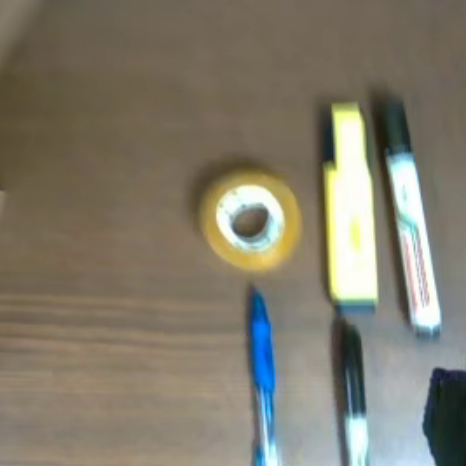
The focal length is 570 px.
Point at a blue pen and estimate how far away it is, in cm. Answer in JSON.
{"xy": [266, 456], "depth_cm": 32.6}
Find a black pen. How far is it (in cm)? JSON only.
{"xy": [356, 435], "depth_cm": 31.8}
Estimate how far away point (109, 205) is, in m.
0.352
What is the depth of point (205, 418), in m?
0.334
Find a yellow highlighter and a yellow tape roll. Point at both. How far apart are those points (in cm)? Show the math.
Yellow highlighter: pixel (351, 245), depth: about 32.3 cm
Yellow tape roll: pixel (246, 191), depth: about 32.8 cm
Offset across the image: about 6.7 cm
Depth offset = 32.8 - 32.3 = 0.5 cm
Straight-line distance = sqrt(offset across the image^2 + depth offset^2) = sqrt(6.7^2 + 0.5^2) = 6.7 cm
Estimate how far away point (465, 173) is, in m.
0.335
